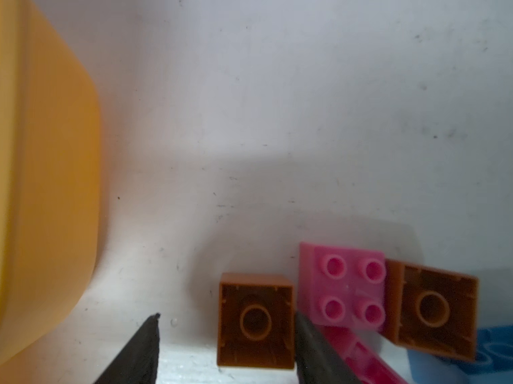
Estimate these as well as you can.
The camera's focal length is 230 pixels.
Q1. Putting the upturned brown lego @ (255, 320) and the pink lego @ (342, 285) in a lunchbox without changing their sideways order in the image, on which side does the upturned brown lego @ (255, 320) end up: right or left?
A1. Left.

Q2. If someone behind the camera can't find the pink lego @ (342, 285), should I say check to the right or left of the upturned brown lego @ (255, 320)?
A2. Right.

